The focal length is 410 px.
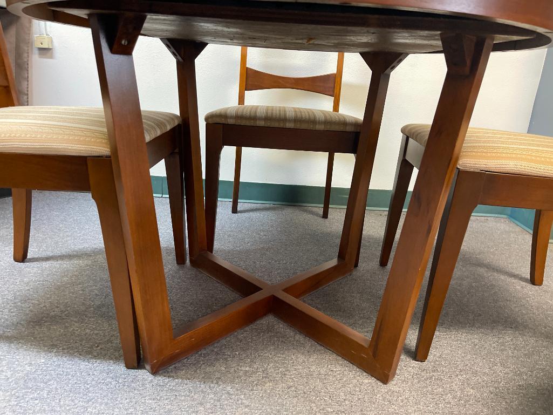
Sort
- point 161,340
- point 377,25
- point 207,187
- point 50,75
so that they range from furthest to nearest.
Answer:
point 50,75 → point 207,187 → point 161,340 → point 377,25

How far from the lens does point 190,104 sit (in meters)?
1.19

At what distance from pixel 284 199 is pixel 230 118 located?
93cm

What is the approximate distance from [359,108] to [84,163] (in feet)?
5.20

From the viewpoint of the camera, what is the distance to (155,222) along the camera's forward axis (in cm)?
81

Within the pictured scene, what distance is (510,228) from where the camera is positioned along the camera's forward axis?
6.75 feet

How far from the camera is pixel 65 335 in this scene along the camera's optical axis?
96cm

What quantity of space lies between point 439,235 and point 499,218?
159 centimetres

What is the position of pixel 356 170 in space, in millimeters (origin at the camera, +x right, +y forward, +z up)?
(257, 1308, 119)

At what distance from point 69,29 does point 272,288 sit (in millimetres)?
1665

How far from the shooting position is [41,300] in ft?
3.61

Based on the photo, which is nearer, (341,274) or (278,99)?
(341,274)

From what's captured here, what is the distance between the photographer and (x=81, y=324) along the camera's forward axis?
1.01 m

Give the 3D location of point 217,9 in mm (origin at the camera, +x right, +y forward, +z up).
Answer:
(-100, 688, 332)

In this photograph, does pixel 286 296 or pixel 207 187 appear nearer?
pixel 286 296

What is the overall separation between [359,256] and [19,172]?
114 centimetres

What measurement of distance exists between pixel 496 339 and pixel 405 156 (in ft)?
1.87

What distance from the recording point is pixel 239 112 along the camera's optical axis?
1303 mm

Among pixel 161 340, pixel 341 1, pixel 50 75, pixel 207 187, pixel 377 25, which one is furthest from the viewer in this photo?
pixel 50 75

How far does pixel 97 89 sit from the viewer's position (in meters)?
2.02

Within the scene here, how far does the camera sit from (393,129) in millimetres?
2104

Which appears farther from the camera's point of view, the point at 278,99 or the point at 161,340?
the point at 278,99

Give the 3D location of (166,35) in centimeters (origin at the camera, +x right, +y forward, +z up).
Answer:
(-29, 108, 45)
